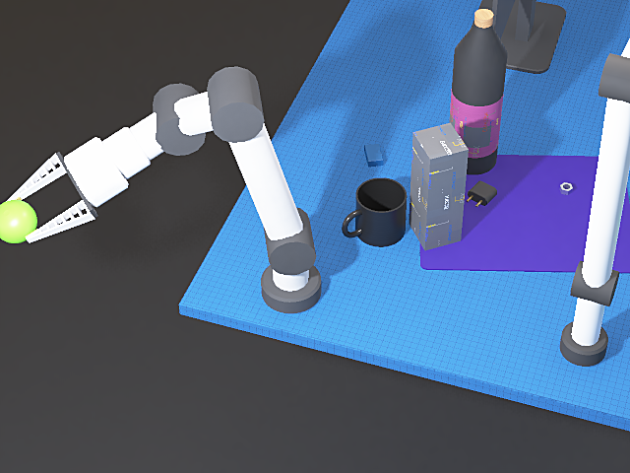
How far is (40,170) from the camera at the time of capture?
82.89 inches

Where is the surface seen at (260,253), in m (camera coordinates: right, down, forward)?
(-0.091, 0.029, 2.334)

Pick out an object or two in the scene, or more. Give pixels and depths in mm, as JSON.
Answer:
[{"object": "box", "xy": [437, 185], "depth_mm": 2232}, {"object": "block", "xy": [373, 155], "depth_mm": 2481}]

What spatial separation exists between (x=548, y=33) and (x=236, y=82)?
974 millimetres

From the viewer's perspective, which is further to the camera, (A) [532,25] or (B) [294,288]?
(A) [532,25]

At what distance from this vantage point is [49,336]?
328.7cm

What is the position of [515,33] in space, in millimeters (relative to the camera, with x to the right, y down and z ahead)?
(389, -393, 2732)

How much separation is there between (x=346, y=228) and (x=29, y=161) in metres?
1.64

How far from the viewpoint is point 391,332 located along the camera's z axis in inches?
86.91

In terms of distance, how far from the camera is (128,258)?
11.363 ft

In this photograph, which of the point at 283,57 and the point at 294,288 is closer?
the point at 294,288

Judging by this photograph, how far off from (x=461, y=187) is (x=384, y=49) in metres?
0.55

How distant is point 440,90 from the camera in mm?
2630

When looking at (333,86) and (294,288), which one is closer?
(294,288)

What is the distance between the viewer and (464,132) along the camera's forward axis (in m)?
2.40

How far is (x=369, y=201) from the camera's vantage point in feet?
7.79

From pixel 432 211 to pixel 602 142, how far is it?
486 mm

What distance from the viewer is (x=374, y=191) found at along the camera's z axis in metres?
2.36
